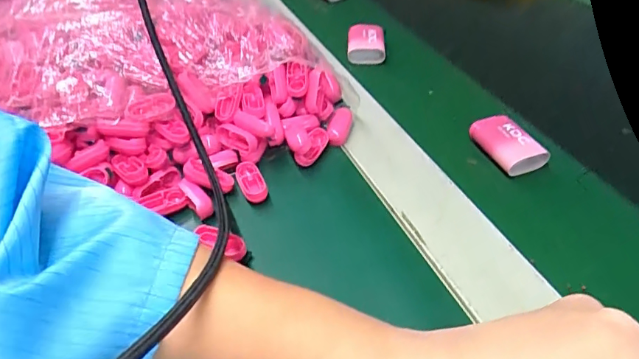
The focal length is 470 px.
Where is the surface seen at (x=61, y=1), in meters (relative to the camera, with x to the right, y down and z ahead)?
(-0.208, -0.143, 0.377)

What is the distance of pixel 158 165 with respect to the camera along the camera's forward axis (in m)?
0.314

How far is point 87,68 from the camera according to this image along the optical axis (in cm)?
31.7

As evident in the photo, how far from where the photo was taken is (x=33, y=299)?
16.5 centimetres

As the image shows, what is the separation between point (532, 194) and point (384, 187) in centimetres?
43.2

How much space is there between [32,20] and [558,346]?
39.9 cm

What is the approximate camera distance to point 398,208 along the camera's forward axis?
11.80 inches

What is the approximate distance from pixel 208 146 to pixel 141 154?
0.044m

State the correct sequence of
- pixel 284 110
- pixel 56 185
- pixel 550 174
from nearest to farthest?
pixel 56 185
pixel 284 110
pixel 550 174

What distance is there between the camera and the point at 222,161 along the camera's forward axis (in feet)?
1.061

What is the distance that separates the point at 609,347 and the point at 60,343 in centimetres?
17.9

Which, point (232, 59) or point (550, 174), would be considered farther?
point (550, 174)

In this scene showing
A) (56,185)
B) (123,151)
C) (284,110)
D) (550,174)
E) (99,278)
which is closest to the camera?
(99,278)

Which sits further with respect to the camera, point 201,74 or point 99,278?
point 201,74

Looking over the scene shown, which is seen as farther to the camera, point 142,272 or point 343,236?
point 343,236

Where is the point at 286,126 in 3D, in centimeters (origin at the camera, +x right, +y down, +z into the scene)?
(-2.4, -3.9, 34.1)

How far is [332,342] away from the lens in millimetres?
162

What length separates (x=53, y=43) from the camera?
320 mm

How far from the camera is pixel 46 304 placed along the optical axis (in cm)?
16.8

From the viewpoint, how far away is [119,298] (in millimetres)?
179

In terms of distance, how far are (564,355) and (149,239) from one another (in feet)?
0.519

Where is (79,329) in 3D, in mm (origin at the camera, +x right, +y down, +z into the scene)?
(-87, 55, 170)

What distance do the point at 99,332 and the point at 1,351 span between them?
0.030 m
